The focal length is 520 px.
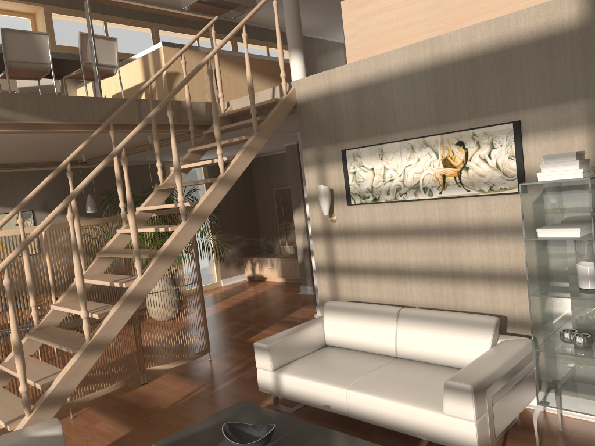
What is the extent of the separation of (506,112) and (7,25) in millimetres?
7256

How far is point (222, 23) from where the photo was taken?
9.97 m

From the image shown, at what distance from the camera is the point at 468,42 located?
143 inches

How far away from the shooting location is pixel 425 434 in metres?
2.96

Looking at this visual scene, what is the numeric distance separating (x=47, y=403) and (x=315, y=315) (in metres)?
4.05

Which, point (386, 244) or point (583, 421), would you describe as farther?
point (386, 244)

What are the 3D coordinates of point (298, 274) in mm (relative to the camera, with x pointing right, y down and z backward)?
(15, 901, -9033)

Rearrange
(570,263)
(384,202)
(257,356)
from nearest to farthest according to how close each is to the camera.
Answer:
(570,263), (257,356), (384,202)

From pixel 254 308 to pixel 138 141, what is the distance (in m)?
2.93

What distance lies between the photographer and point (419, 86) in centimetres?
392

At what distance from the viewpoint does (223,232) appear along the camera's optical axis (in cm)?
984

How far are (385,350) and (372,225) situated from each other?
3.56 ft

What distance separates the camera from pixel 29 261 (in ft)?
13.1

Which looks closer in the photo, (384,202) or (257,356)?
(257,356)

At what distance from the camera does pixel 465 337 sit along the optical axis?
341cm

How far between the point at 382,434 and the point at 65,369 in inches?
83.0

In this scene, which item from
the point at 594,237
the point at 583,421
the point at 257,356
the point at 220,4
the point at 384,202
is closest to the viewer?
the point at 594,237

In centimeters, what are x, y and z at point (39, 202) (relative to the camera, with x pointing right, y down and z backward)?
(-374, -29, -745)

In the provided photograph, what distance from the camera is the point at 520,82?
341 centimetres

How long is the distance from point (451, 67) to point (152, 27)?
6646 mm

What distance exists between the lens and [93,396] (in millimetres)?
4445

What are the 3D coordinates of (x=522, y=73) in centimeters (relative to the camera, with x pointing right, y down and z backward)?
(148, -99, -340)

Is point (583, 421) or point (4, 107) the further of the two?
point (4, 107)
